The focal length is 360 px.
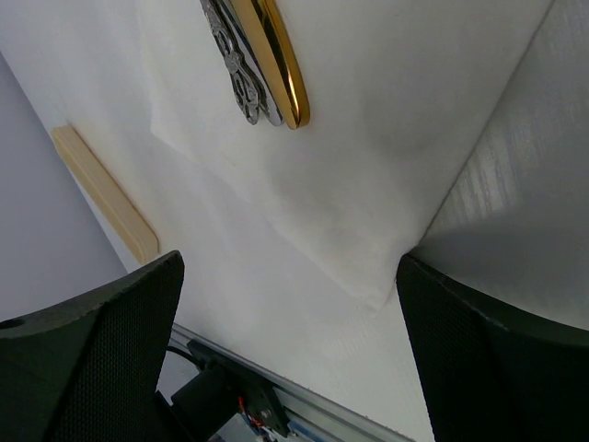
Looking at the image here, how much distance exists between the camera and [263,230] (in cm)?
22.0

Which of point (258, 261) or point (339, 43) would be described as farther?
point (258, 261)

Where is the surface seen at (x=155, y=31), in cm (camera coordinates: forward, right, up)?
(20.2, -7.9, 10.7)

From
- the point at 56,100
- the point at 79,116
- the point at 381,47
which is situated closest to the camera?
the point at 381,47

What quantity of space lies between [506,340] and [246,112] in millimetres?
138

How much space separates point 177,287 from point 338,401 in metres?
0.173

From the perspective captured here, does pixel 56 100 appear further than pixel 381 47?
Yes

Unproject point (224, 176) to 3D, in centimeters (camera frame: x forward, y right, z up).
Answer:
(22.2, -4.4, 2.7)

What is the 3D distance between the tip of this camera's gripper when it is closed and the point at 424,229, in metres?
0.055

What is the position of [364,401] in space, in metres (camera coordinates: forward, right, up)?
(0.229, 0.044, -0.116)

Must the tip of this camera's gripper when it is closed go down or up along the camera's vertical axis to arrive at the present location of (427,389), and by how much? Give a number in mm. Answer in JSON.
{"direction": "down", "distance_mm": 38}

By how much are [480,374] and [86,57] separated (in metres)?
0.350

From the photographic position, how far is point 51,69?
0.390m

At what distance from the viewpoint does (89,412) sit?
84mm

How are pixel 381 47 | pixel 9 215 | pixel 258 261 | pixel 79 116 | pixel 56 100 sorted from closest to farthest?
pixel 381 47
pixel 258 261
pixel 79 116
pixel 56 100
pixel 9 215

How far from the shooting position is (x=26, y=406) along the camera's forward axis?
6.6 centimetres

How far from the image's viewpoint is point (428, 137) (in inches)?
4.54

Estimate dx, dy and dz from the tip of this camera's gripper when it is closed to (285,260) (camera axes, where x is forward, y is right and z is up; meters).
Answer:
(0.067, -0.003, -0.006)

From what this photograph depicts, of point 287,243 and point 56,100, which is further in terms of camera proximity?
point 56,100

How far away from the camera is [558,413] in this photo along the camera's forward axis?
63 millimetres

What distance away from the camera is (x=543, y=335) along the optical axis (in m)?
0.073

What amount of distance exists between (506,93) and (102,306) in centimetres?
11.8

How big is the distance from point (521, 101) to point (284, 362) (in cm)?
26.1

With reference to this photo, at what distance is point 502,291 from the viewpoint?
12.2 centimetres

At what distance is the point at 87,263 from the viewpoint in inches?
24.45

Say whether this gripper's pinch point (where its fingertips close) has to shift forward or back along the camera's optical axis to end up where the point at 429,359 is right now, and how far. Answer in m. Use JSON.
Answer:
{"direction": "back", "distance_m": 0.032}

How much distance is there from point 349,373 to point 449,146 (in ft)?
0.545
